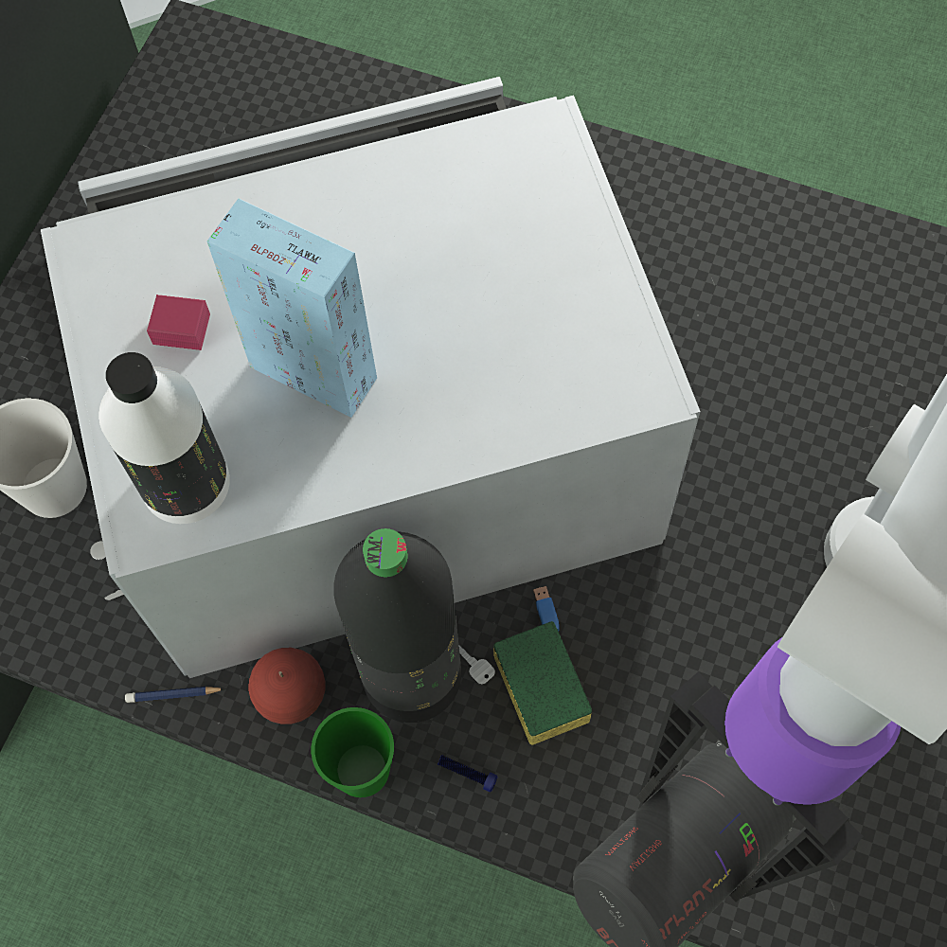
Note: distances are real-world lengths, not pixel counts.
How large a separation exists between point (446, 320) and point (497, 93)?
42.0 centimetres

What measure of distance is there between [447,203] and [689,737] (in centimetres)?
54.3

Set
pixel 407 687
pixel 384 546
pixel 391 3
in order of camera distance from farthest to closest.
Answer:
pixel 391 3
pixel 407 687
pixel 384 546

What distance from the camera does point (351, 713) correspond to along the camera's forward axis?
1180 mm

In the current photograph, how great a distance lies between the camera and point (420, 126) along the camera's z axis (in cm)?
143.9

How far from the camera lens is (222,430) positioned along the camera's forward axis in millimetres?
1081

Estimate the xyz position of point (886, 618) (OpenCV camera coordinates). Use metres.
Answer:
(0.172, 0.060, 0.595)

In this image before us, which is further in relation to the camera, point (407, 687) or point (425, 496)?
point (407, 687)

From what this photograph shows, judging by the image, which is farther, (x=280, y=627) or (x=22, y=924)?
(x=22, y=924)

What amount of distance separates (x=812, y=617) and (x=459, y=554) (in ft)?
1.988

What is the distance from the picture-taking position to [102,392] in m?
1.096

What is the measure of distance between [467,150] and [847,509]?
1.533ft

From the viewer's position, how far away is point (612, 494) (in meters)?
1.170

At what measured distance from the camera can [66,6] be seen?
1.550 metres

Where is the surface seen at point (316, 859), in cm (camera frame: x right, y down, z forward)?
(-21.3, 52.4, 194.6)

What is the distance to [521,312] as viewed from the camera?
1117 mm

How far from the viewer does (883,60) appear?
247.4cm
